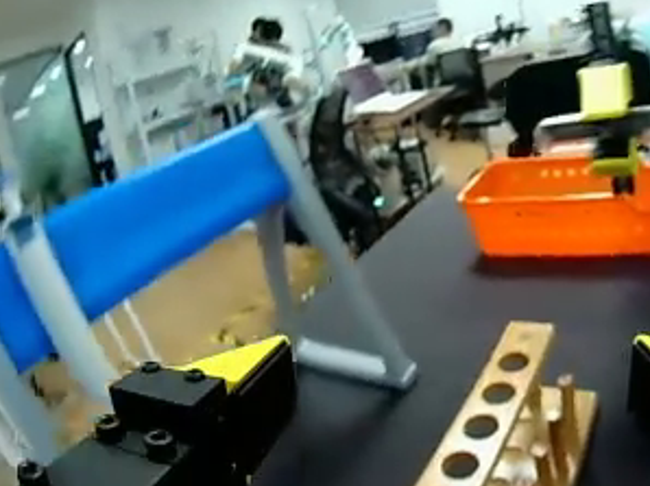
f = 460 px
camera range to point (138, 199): 300mm
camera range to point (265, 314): 2313mm
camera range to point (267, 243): 454mm
